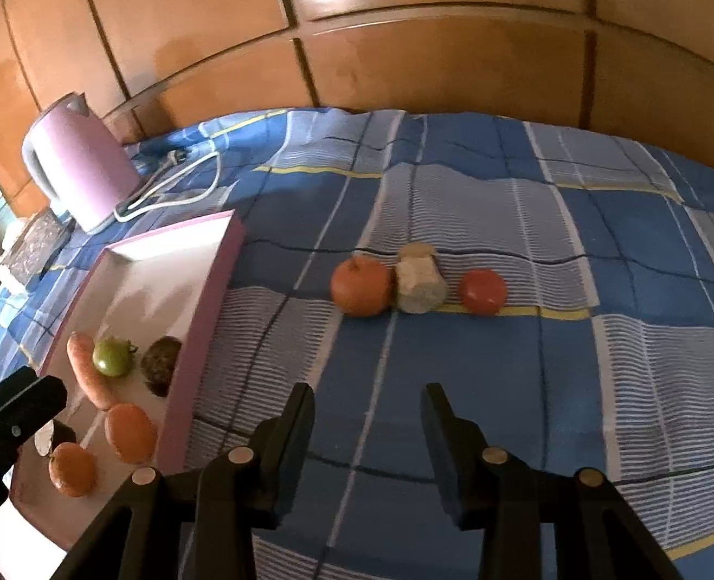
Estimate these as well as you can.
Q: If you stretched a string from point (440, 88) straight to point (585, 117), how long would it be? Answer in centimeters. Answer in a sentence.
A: It's about 21.2 cm.
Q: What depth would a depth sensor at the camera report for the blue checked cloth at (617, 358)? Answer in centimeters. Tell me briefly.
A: Approximately 15.0 cm.
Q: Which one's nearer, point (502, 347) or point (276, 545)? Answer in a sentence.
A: Point (276, 545) is the nearer one.
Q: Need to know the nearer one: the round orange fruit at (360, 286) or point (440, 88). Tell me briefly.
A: The round orange fruit at (360, 286).
